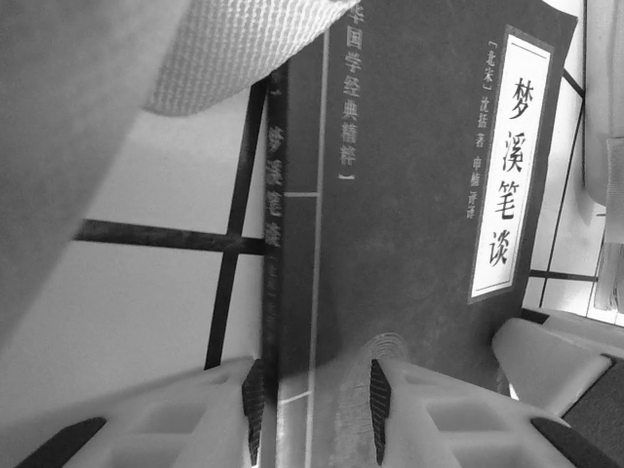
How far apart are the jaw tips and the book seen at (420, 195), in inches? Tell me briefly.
The gap from the gripper tips to the book seen at (420, 195) is around 2.2 inches.

